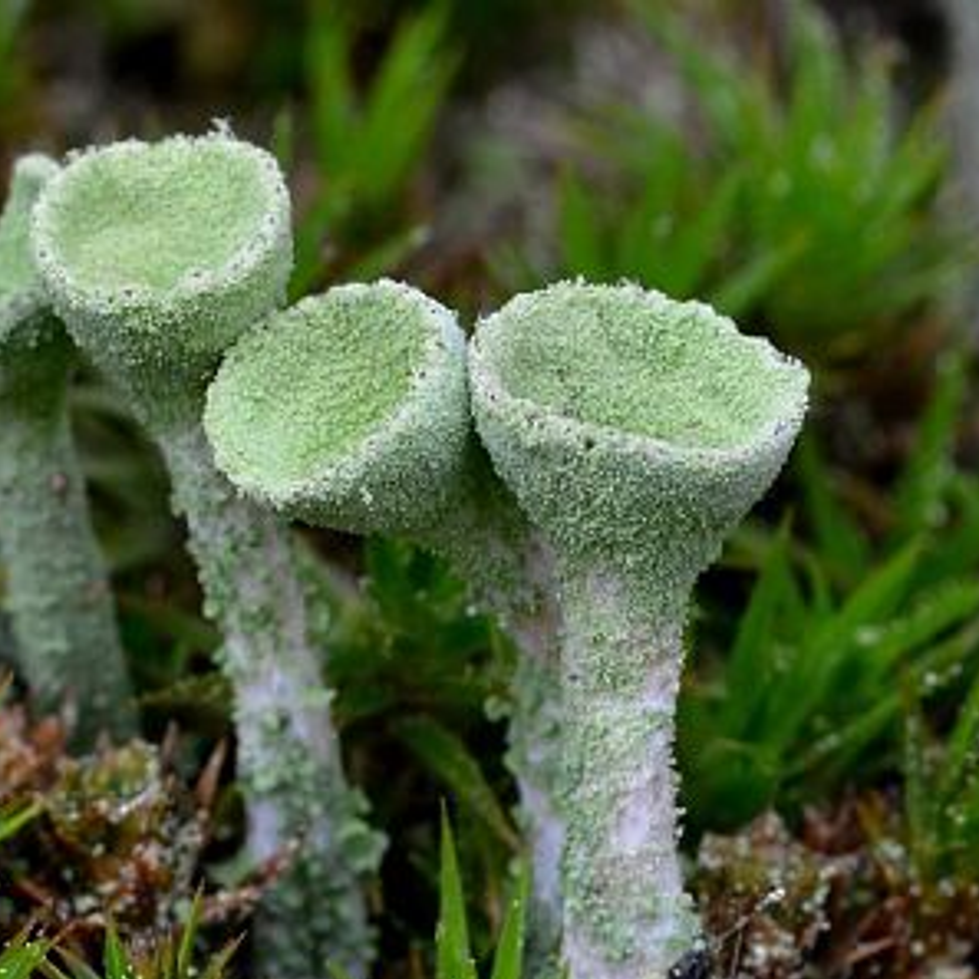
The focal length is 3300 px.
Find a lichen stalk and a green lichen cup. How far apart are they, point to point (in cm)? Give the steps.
Lichen stalk: pixel (163, 347), depth ≈ 6.1 cm
Green lichen cup: pixel (631, 420), depth ≈ 6.0 cm
Difference in the image plane ≈ 0.9 cm
Depth difference = 6.1 − 6.0 = 0.1 cm
Total distance = √(difference in the image plane² + depth difference²) = √(0.9² + 0.1²) = 0.9 cm
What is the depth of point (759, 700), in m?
0.072
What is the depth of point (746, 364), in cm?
6.0
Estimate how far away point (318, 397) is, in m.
0.061
